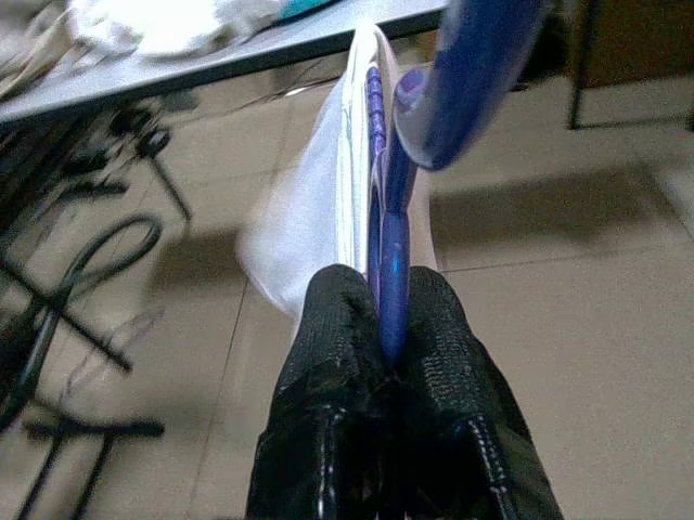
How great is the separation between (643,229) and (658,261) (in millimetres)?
94

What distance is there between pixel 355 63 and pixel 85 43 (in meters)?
0.593

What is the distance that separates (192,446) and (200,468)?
0.179 ft

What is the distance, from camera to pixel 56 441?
107.2 centimetres

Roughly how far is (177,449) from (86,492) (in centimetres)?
21.9

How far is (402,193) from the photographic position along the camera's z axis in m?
0.073

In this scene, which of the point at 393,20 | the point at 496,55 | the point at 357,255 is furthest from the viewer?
the point at 393,20

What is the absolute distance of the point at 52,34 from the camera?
59.5 cm

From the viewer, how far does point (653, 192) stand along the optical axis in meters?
1.049

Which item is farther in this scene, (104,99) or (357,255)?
(104,99)

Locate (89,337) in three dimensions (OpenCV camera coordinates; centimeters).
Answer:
(-61.3, 19.2, 103.0)

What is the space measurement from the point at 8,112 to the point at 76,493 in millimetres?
838

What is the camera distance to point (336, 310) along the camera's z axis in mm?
70

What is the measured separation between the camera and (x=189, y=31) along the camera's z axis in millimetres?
501

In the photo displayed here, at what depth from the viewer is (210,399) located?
40.17 inches

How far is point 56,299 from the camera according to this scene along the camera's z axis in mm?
951

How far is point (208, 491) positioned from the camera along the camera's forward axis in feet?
2.917

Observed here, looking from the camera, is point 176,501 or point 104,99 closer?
point 104,99

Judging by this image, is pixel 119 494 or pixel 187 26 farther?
pixel 119 494

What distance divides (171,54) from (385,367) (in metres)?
0.554

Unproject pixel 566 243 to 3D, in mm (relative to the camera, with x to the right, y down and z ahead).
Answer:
(516, -32, 1027)

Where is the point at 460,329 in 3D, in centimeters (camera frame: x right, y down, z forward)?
(1.7, 1.1, 6.7)

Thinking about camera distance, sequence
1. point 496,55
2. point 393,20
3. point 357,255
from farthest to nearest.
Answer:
1. point 393,20
2. point 357,255
3. point 496,55
